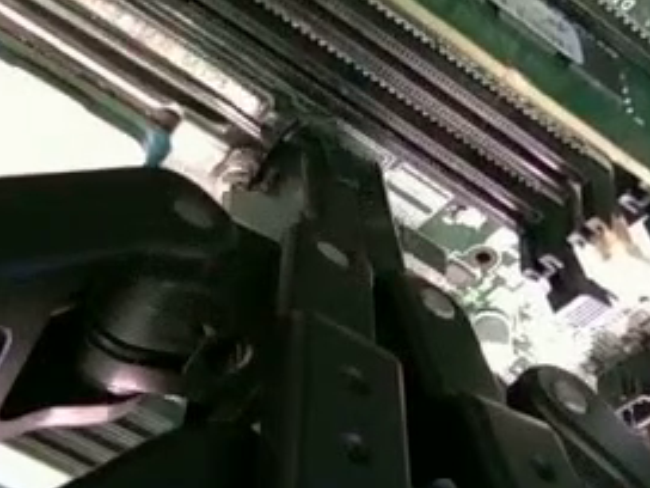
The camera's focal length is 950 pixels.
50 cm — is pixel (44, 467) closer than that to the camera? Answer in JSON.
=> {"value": true}
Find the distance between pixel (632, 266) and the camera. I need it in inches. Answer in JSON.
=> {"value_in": 5.8}
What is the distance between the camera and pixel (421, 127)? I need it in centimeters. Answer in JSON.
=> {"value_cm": 15.2}
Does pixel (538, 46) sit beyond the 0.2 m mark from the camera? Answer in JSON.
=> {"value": false}
